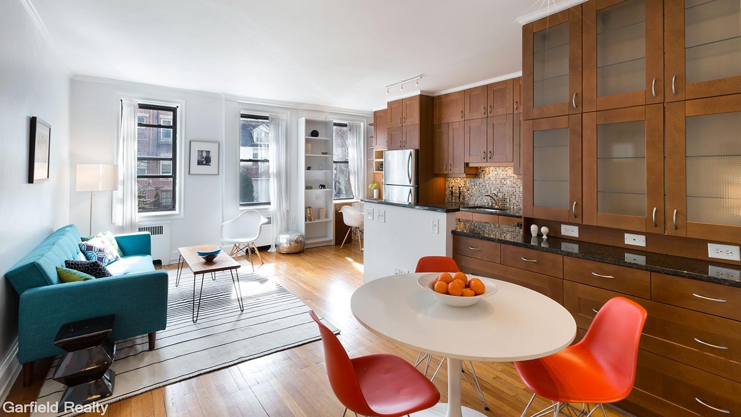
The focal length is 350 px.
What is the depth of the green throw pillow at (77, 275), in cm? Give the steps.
Edge pixels: (58, 276), (92, 276)
Real span: about 26.5 cm
Apparent span = 92 - 58 = 34 px
Depth = focal length * real span / apparent span = 350 * 26.5 / 34 = 272.8 cm
